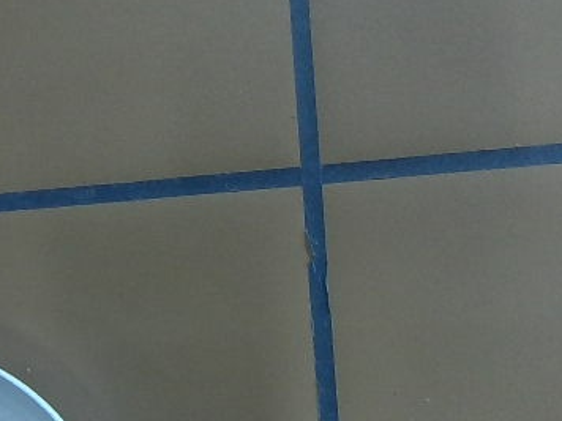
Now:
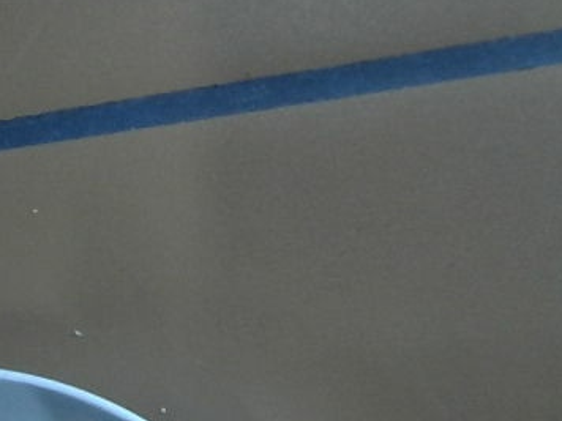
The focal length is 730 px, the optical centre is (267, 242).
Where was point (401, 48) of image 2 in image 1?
[168, 175]
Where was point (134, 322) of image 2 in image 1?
[14, 320]
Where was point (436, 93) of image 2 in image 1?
[184, 202]
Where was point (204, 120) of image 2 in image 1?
[58, 208]
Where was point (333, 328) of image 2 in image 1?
[122, 328]
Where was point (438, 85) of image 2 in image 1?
[185, 198]
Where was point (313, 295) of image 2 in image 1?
[112, 310]
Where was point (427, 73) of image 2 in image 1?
[180, 190]
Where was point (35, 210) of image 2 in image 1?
out of view
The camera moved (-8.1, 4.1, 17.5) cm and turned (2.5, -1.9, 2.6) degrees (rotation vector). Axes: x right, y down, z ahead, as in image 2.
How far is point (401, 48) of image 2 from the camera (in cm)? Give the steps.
In image 1: (168, 175)
Lens distortion: small
Without the rotation = (168, 175) rotated by (-2.5, 1.9, -2.6) degrees = (191, 211)
Disparity in x = 191 - 401 = -210 px
Pixels from centre = 191 - 267 = -76 px
Depth = (focal length · move right - pixels from centre · move ahead) / disparity = (730 · (-8.1) - (-76) · 17.5) / (-210) = (-5913 - (-1330)) / (-210) = -4583 / (-210) = 21.8 cm
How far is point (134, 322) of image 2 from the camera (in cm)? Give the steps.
In image 1: (14, 320)
Lens distortion: small
Without the rotation = (14, 320) rotated by (-2.5, 1.9, -2.6) degrees = (44, 362)
Disparity in x = 44 - 134 = -90 px
Pixels from centre = 44 - 267 = -223 px
Depth = (focal length · move right - pixels from centre · move ahead) / disparity = (730 · (-8.1) - (-223) · 17.5) / (-90) = (-5913 - (-3902.5)) / (-90) = -2010.5 / (-90) = 22.3 cm
